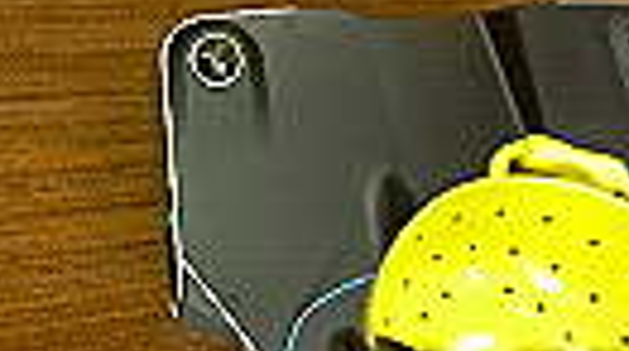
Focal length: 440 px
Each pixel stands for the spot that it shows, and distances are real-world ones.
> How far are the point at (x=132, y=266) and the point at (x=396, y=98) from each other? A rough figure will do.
Looks like 0.47 m.
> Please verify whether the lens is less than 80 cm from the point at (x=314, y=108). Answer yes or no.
yes
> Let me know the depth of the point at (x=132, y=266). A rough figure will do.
About 0.67 m.
